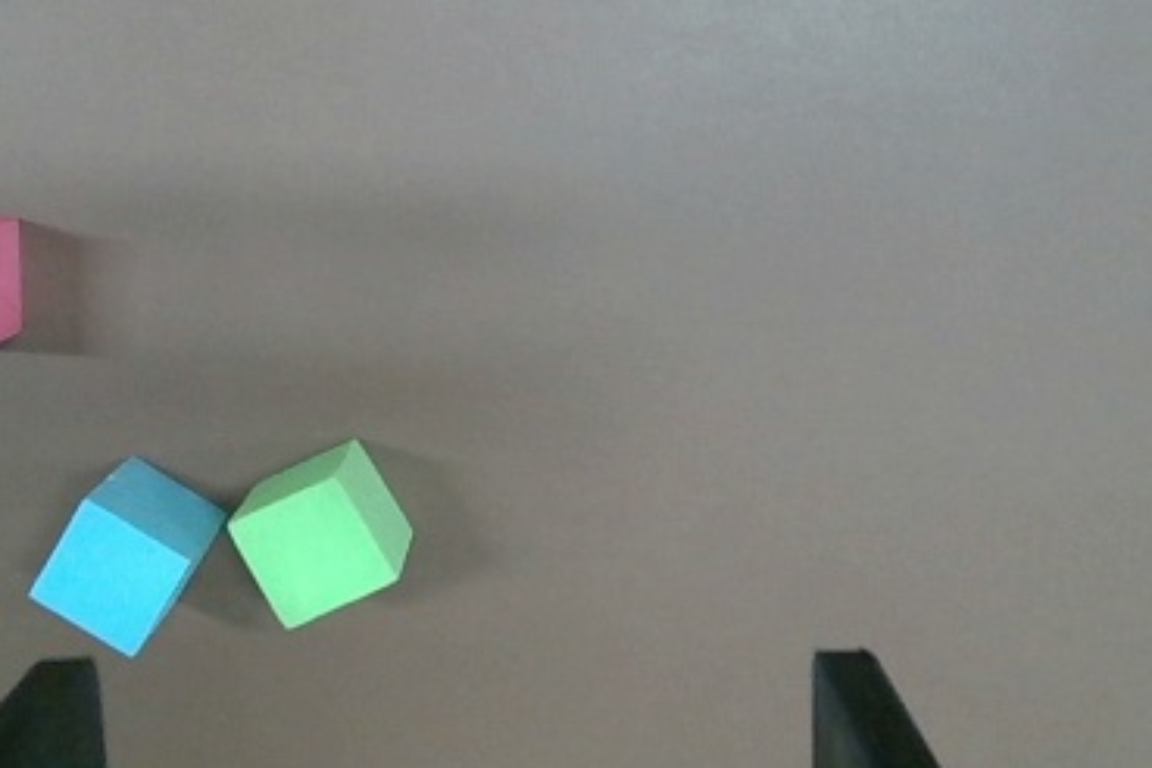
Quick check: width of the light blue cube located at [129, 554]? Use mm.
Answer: Approximately 60 mm.
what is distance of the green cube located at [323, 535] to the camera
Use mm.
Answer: Approximately 562 mm.
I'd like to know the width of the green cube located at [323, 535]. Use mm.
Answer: Approximately 73 mm.
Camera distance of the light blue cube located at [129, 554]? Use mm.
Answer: Approximately 566 mm.
